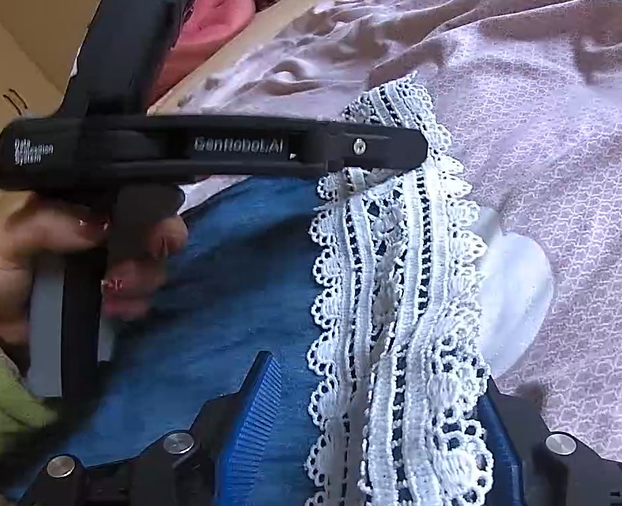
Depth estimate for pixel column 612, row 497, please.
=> 5.3 cm.
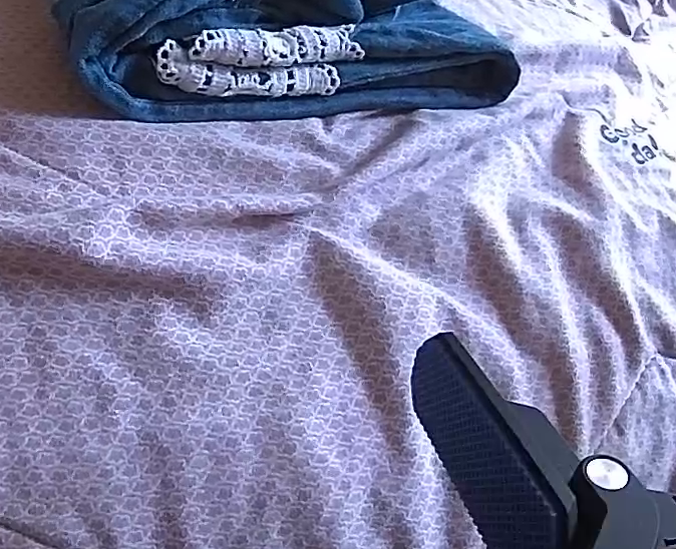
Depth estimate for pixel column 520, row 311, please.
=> 20.9 cm.
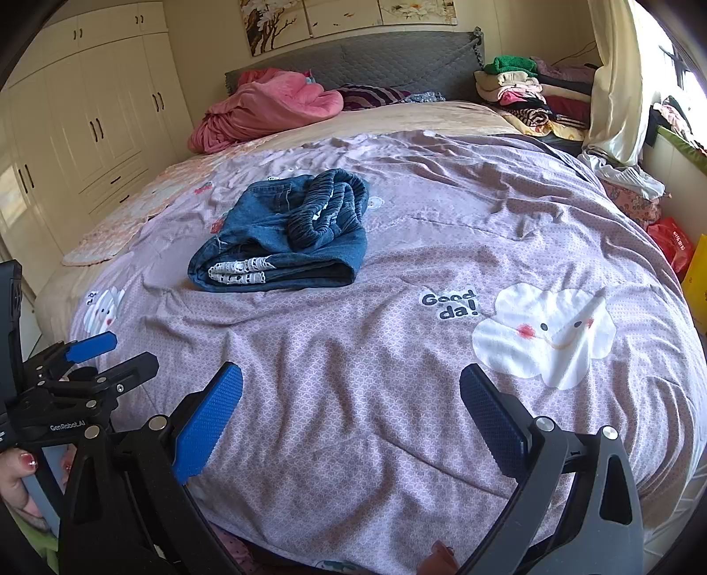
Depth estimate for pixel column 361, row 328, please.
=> 20.5 cm.
